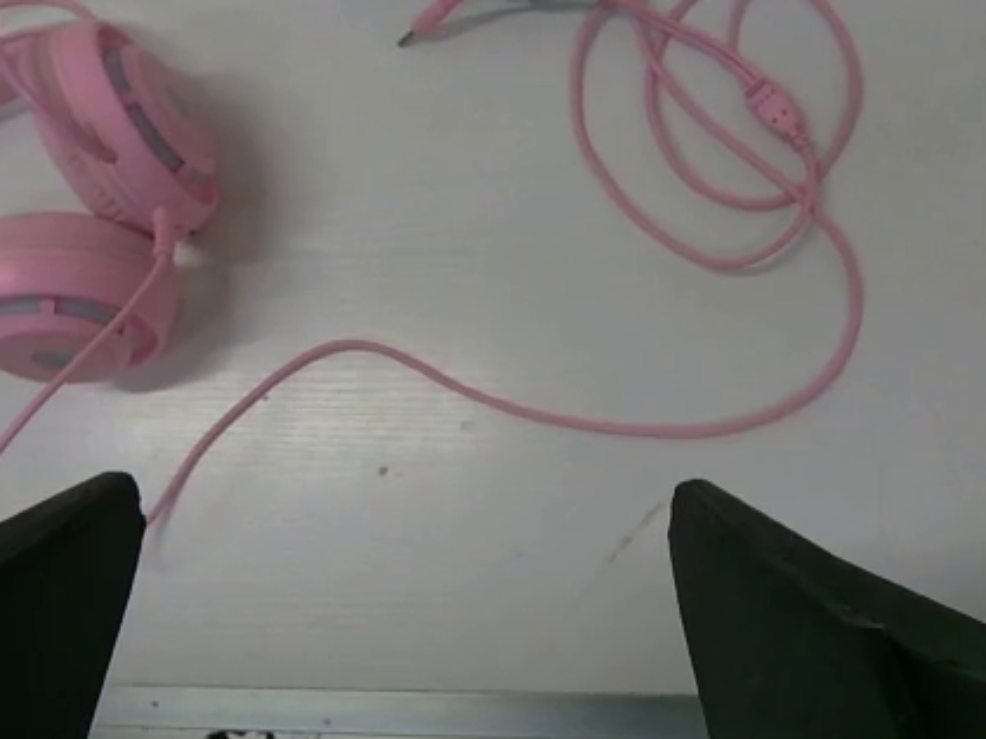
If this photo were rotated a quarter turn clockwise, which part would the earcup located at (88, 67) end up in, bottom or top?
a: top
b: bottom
a
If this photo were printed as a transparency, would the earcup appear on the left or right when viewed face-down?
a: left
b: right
b
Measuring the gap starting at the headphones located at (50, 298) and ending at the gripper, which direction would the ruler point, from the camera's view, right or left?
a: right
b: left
a
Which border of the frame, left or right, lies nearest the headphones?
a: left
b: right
a
